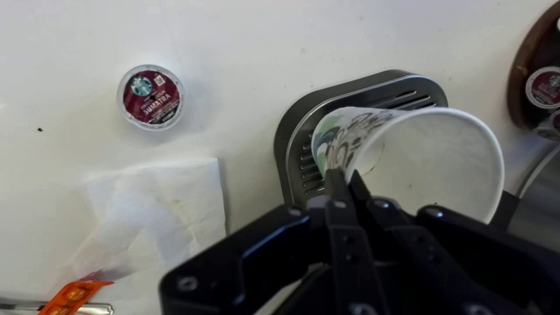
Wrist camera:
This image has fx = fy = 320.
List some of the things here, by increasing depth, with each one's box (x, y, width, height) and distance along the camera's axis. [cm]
1. white paper napkin: [69, 158, 157, 145], 32.2 cm
2. black drip tray: [274, 70, 174, 136], 32.9 cm
3. brown wooden bowl: [507, 1, 53, 129], 40.3 cm

